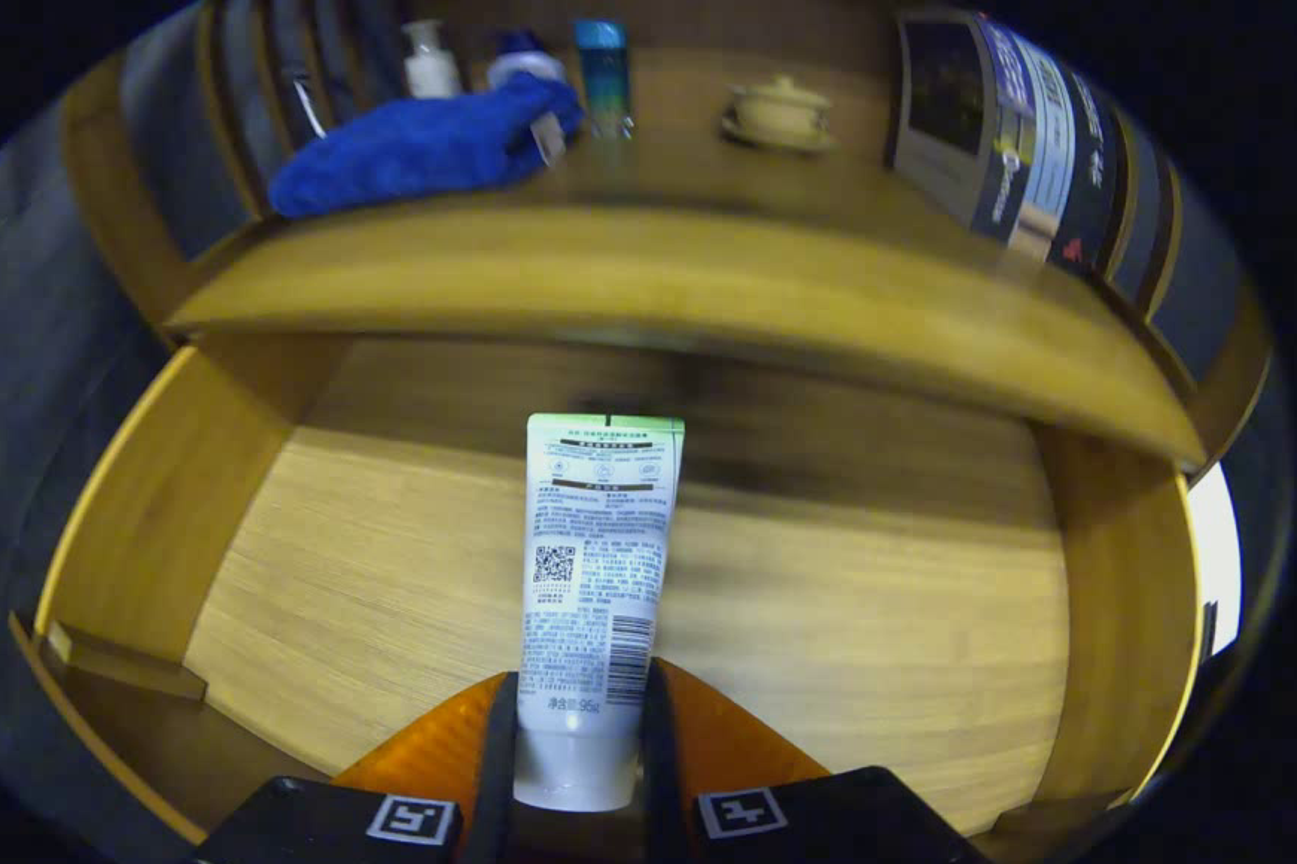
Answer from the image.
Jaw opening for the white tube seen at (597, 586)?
Best guess: 1.4 inches.
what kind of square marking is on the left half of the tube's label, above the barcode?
a QR code
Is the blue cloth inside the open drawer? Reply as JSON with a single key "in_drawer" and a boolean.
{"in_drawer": false}
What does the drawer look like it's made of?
The drawer looks like it's made of wood or a wood-grain board.
